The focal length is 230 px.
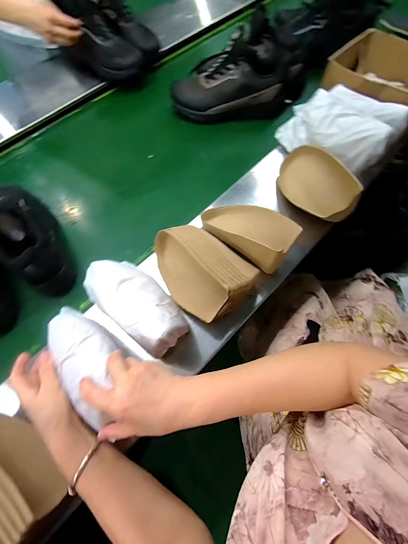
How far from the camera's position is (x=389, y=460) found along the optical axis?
19.2 centimetres

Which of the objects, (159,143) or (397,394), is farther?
(159,143)

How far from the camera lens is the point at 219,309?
394mm

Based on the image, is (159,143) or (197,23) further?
(197,23)

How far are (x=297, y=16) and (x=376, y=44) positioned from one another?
260 mm

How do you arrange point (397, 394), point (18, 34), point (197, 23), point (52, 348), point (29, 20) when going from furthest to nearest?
point (197, 23), point (18, 34), point (29, 20), point (52, 348), point (397, 394)

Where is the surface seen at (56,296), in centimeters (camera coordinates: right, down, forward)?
(-29.8, 4.9, 47.4)

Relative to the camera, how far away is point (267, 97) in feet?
2.12

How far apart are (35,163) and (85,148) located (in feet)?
0.57

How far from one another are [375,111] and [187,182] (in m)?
0.59

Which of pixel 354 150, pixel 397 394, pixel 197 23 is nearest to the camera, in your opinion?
pixel 397 394

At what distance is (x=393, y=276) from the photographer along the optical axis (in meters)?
0.80

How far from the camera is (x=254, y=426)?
1.578 feet

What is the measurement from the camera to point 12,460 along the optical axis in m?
0.34

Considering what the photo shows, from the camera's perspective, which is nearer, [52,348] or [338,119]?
[52,348]

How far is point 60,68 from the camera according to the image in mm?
787

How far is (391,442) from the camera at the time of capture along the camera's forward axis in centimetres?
19.8

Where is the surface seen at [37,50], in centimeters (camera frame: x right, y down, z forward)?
(-52.2, -69.4, 73.6)

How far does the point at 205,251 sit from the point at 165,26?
1.43m

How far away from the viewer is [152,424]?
0.878 ft

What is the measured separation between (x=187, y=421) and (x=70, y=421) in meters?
0.17

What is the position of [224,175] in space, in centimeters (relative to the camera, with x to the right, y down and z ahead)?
(7.5, -35.5, 86.2)
